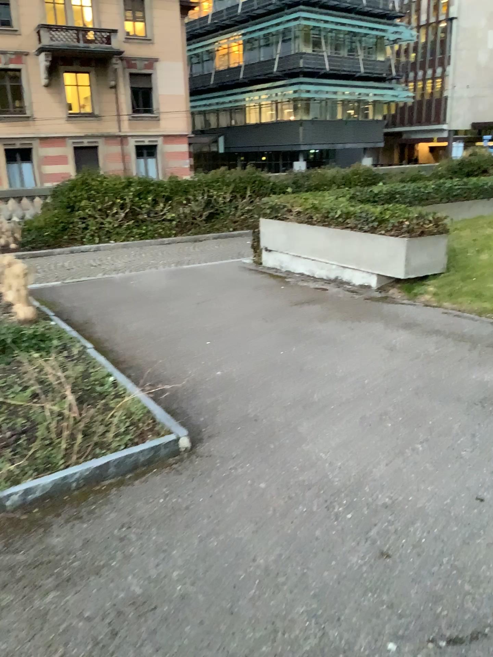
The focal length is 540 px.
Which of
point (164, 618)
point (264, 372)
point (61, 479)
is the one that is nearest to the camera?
point (164, 618)

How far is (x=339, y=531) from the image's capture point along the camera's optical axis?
2.11m

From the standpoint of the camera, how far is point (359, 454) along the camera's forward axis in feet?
8.65

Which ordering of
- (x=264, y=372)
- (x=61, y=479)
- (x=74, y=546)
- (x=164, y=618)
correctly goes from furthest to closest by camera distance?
(x=264, y=372) > (x=61, y=479) > (x=74, y=546) > (x=164, y=618)

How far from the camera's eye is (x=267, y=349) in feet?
13.7

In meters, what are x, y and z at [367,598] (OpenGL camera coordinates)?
(0.40, -0.91, -1.80)

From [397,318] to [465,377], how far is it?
4.23 feet

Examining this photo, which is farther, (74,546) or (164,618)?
(74,546)

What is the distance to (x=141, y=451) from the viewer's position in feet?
8.45

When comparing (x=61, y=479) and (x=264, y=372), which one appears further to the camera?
(x=264, y=372)

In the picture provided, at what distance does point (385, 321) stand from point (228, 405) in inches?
77.6

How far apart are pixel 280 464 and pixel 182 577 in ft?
2.62

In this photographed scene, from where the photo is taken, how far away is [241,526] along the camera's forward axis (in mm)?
2158

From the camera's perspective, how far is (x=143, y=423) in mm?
2955

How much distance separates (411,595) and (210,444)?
1.26m

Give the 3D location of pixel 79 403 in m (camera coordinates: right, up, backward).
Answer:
(-0.98, -0.48, -3.21)

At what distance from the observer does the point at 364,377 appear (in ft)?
11.6

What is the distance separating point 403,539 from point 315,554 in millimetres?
347

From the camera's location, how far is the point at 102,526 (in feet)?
7.19

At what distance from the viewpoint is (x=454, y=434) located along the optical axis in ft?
9.12

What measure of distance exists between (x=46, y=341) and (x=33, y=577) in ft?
7.93

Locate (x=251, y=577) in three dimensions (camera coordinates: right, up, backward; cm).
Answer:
(2, -89, -190)

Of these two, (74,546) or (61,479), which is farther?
(61,479)
